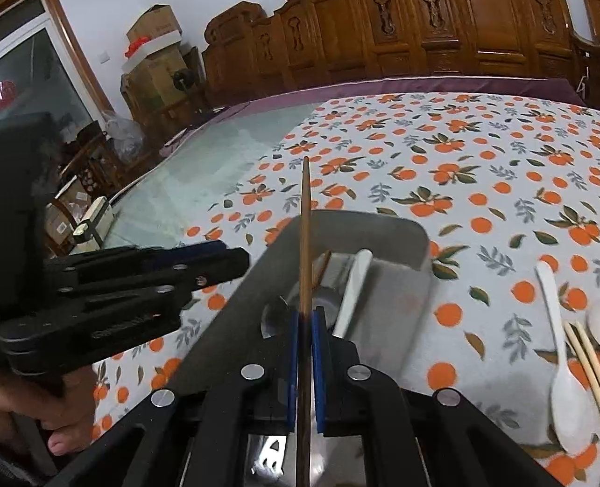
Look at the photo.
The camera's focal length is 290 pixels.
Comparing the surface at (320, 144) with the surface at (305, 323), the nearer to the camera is the surface at (305, 323).
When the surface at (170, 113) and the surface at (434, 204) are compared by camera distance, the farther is the surface at (170, 113).
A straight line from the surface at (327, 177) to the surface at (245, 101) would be 153.9 cm long.
